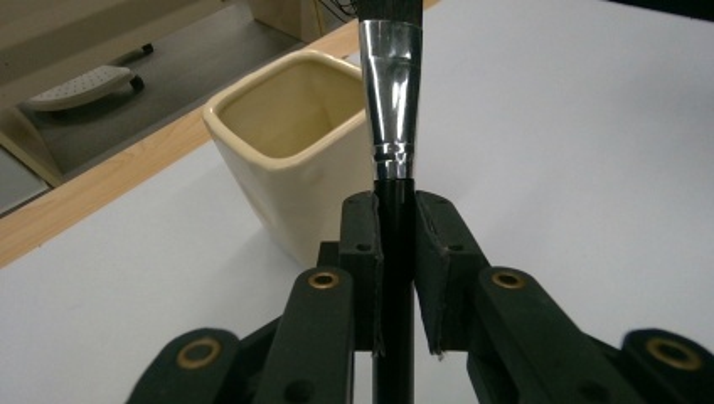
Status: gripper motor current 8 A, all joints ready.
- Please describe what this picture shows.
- A black robot gripper is holding a brush with a black handle and a shiny silver metal collar upright. Behind it, a cream-coloured container with rounded corners stands on a pale surface with a wooden edge. Part of a floor and some furniture can be seen beyond the edge.
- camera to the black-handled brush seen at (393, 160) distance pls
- It's about 9cm away.
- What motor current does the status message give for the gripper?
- 8 A
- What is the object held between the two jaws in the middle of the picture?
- It is a brush with a black handle and a silver metal collar.
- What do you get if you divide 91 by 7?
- Dividing 91 by 7 gives 13.
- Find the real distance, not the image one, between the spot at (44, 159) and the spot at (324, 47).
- 134cm or so.
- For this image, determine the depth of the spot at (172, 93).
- Maybe 161cm.
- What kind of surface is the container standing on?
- A pale tabletop with a wooden edge
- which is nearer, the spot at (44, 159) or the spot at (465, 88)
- It's the spot at (465, 88).
